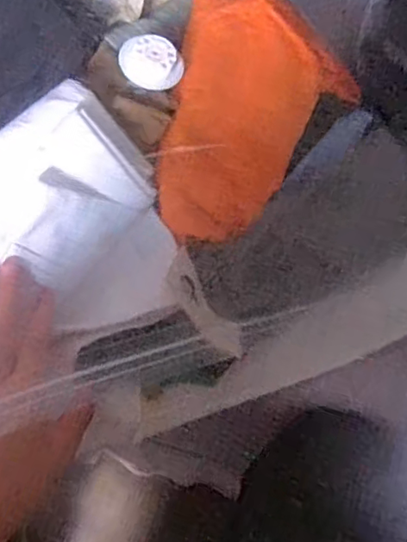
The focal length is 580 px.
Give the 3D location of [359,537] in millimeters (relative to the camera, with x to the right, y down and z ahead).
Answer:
(122, 212, 504)

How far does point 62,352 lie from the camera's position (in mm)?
428

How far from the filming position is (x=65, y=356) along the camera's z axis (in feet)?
1.414

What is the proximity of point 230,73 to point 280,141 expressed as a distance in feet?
0.240

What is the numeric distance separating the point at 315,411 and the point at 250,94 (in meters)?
0.278

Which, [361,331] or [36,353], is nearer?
[36,353]

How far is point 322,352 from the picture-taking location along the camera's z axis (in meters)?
0.515

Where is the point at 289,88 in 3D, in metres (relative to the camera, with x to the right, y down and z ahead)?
(0.072, -0.158, 0.505)

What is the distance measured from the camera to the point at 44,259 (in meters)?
0.428

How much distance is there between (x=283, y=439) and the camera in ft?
1.761

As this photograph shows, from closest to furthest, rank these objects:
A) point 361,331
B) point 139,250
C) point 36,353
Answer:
point 36,353
point 139,250
point 361,331

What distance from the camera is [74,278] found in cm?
44.7

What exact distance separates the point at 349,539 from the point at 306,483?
0.051 meters

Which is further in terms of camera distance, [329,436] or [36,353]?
[329,436]

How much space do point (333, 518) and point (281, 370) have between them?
0.412 ft

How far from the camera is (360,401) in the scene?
20.25 inches

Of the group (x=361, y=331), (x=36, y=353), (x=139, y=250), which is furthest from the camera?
(x=361, y=331)

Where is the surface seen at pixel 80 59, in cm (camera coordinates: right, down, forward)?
(-10.6, -18.3, 48.4)

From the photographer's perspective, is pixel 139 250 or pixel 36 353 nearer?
pixel 36 353

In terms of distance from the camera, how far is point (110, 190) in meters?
0.417

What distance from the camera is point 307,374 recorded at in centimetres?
52.1

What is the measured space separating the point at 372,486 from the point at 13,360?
0.307m

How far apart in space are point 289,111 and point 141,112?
0.131 m
